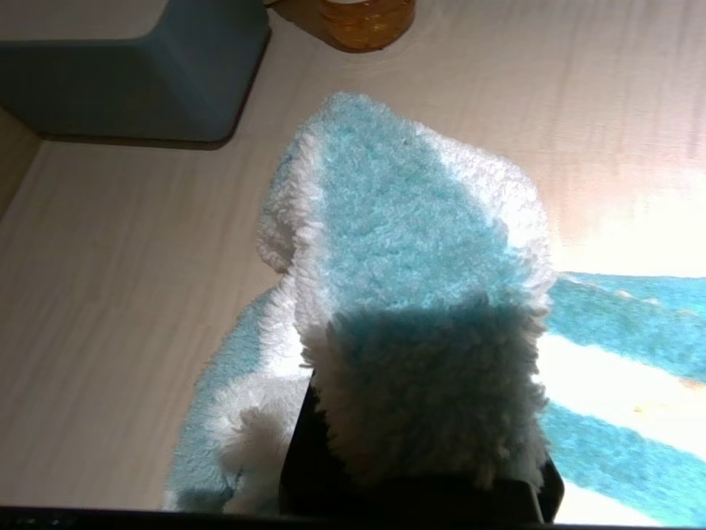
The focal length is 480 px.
Question: The spot at [513, 133] and the spot at [595, 274]: which is further from the camera?
Answer: The spot at [513, 133].

Question: The spot at [20, 418] and the spot at [576, 283]: which is further from the camera?
Answer: The spot at [20, 418].

Question: The spot at [624, 226] and the spot at [225, 244]: which is further from the camera?
Answer: The spot at [225, 244].

Question: i need the depth for the tissue box at [100, 67]
In cm, please.
Answer: About 25.8 centimeters.

Question: the depth at the spot at [587, 47] in cm?
Answer: About 29.1 centimeters.

Question: Tell me the distance between the spot at [595, 274] and the tissue box at [100, 67]. In cm, please.
Answer: About 28.0 centimeters.

